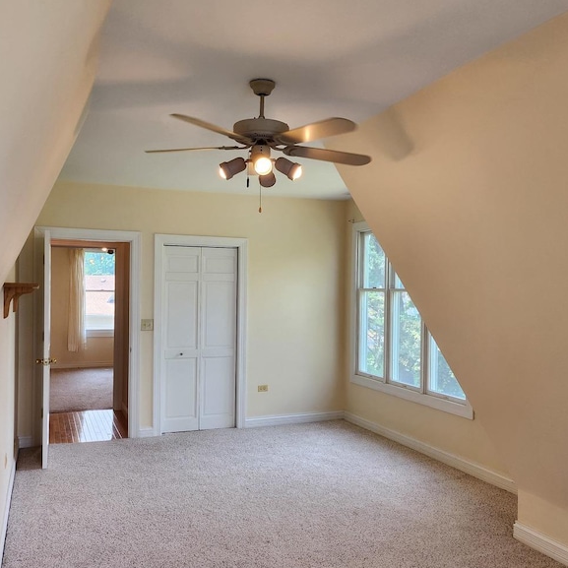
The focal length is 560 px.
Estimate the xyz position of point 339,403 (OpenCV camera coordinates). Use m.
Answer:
(0.65, 1.41, 6.62)

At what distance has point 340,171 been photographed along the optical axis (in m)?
3.59

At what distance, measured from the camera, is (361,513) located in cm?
383

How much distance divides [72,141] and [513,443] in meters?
3.18

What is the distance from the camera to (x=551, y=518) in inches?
131

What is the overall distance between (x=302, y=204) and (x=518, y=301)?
3.97m

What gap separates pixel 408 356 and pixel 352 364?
3.30 ft

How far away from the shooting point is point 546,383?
2843 millimetres

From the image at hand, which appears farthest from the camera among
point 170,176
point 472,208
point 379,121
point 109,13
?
point 170,176

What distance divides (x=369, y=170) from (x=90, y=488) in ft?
10.3

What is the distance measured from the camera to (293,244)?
6424 mm

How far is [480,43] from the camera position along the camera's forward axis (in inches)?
89.7

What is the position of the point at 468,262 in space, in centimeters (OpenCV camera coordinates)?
(96, -11, 291)

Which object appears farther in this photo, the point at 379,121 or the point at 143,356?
the point at 143,356

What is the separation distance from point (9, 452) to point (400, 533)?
291 centimetres

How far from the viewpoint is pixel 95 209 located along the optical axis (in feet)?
18.4

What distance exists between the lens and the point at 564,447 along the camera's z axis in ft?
9.76

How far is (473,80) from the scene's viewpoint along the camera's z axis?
7.99ft

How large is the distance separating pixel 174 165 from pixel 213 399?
2.66 metres

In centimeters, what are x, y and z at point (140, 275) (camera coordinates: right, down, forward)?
(-147, -9, 578)

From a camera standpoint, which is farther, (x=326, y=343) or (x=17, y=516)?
(x=326, y=343)

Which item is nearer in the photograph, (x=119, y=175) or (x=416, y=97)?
(x=416, y=97)

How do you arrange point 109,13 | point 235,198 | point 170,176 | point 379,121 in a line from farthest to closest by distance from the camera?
point 235,198 > point 170,176 > point 379,121 > point 109,13
